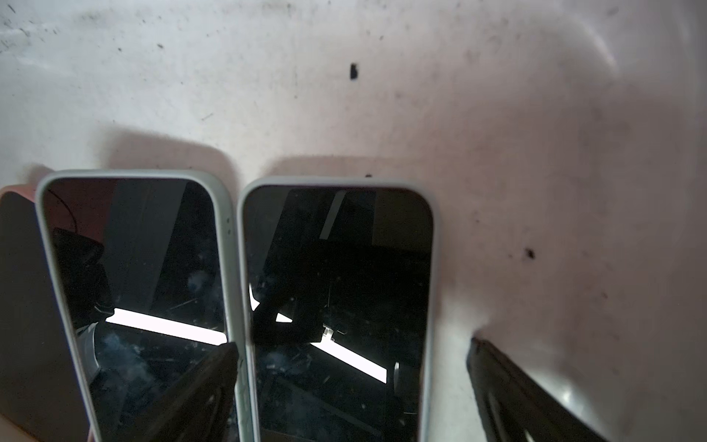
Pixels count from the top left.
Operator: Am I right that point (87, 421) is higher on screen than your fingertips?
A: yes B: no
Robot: B
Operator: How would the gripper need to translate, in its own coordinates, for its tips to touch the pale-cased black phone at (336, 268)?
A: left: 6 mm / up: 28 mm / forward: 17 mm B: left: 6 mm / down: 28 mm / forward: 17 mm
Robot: A
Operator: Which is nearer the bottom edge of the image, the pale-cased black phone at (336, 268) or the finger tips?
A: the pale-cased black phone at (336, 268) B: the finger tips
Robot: B
